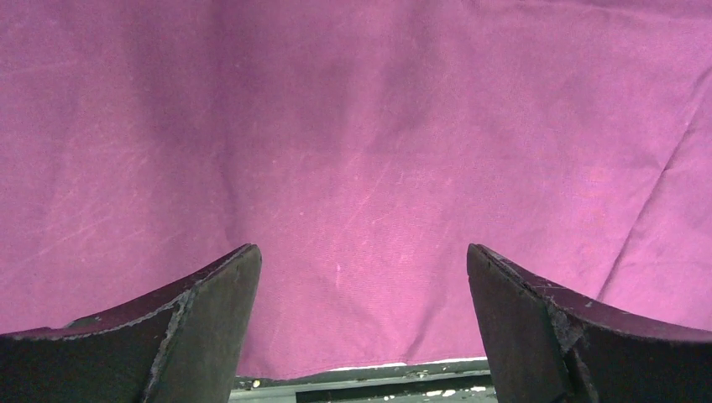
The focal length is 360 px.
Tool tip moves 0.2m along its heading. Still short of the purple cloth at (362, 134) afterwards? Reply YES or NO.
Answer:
NO
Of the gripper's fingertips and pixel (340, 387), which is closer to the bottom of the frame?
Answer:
pixel (340, 387)
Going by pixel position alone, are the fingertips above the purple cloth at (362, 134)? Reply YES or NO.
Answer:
NO
